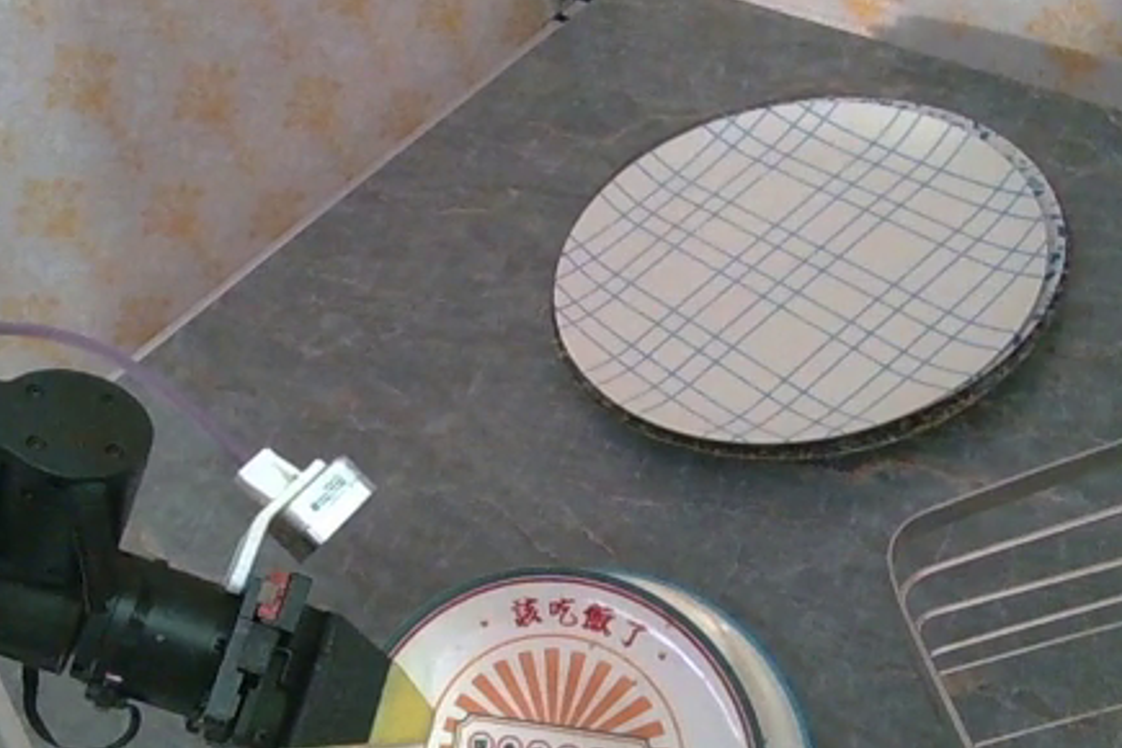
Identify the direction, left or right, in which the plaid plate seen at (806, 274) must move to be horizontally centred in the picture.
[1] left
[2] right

[1]

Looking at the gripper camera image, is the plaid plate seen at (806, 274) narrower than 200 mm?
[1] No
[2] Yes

[1]

